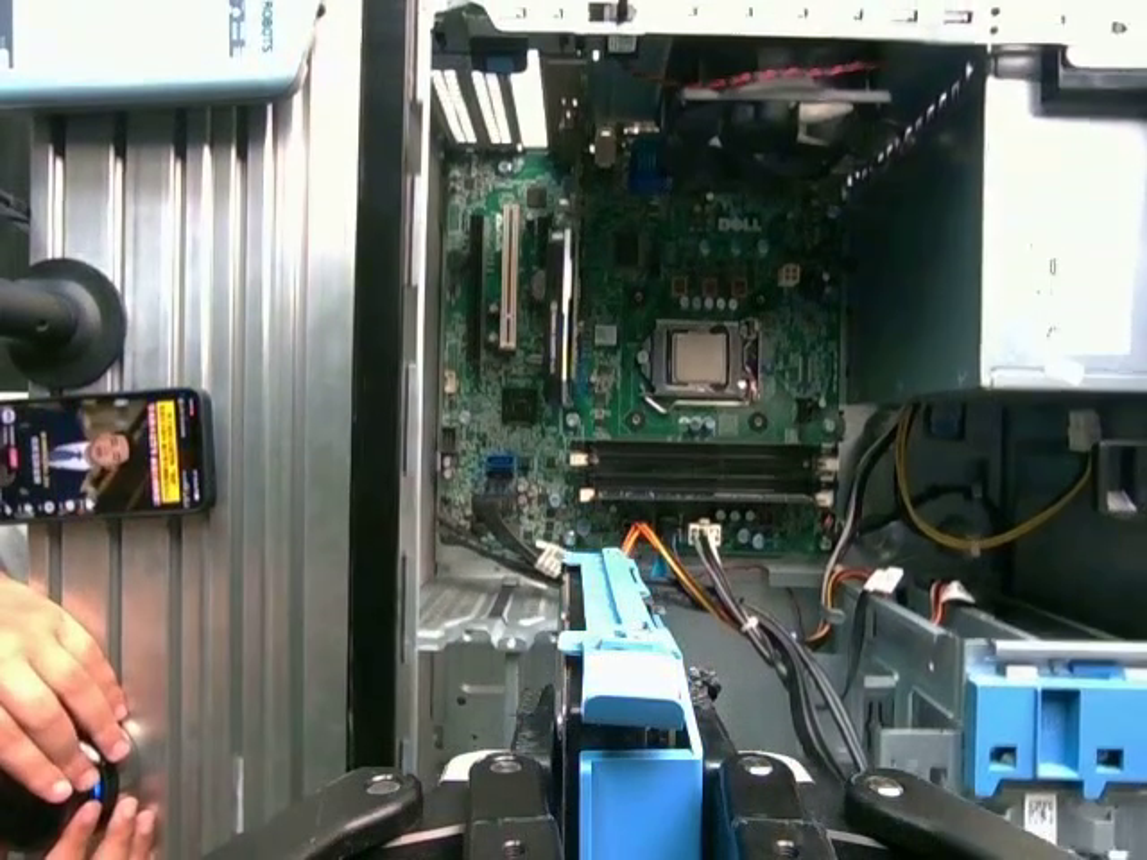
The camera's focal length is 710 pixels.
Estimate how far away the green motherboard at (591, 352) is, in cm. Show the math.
Real size ≈ 24.3 cm
Edge pixels: (444, 347), (840, 363)
Size in pixels = √((840 - 444)² + (363 - 347)²) = 396 px
Depth = focal length · real size / size in pixels = 710 · 24.3 / 396 = 43.6 cm
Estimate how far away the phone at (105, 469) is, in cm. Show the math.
Real size ≈ 7.7 cm
Edge pixels: (102, 394), (108, 516)
Size in pixels = √((108 - 102)² + (516 - 394)²) = 122 px
Depth = focal length · real size / size in pixels = 710 · 7.7 / 122 = 44.8 cm
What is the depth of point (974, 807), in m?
0.101
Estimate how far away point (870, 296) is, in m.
0.414
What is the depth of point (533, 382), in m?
0.435
